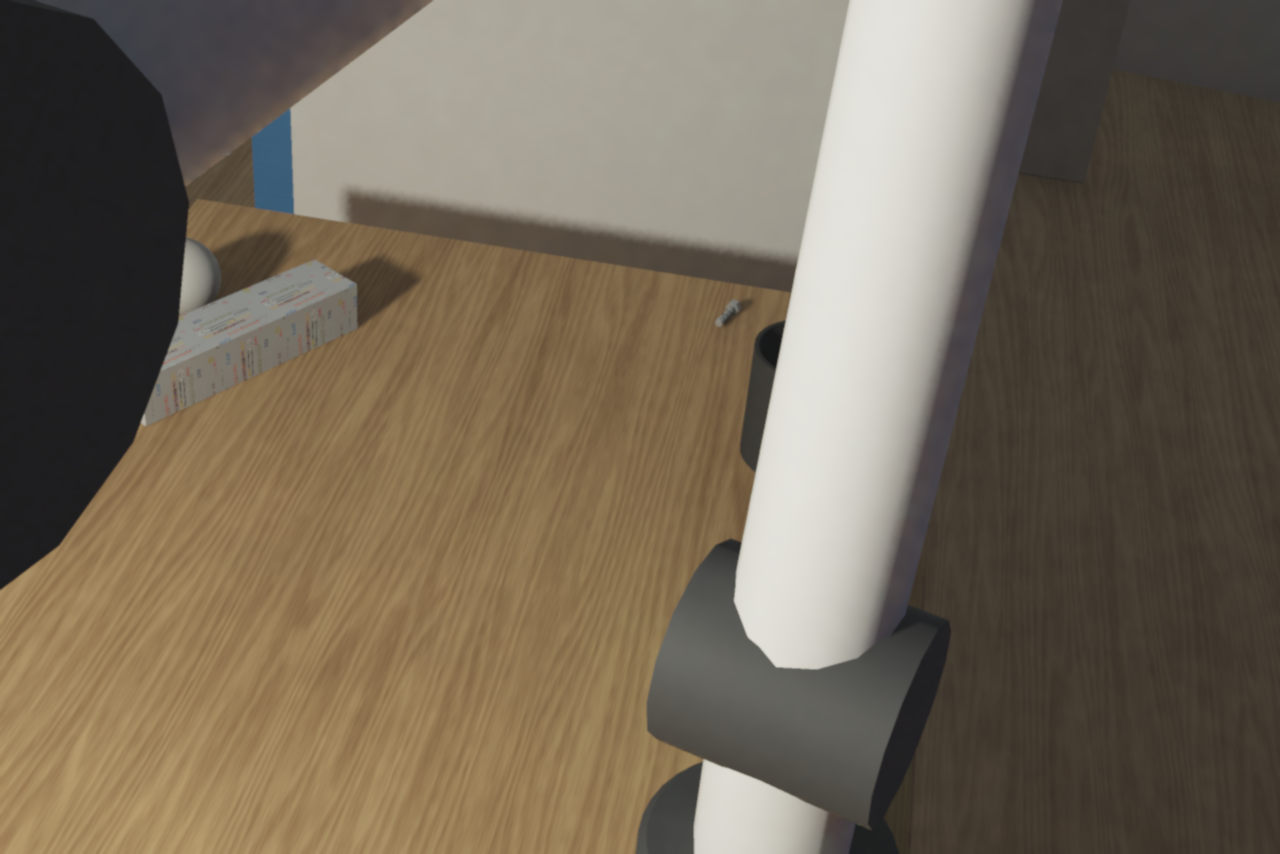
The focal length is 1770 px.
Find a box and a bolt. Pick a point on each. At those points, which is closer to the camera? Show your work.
Box: pixel (252, 334), depth ≈ 119.6 cm
Bolt: pixel (729, 311), depth ≈ 132.5 cm
Compare the depths: 119.6 < 132.5
Answer: box
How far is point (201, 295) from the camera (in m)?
1.245
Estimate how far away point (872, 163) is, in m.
0.652
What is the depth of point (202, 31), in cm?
29.9
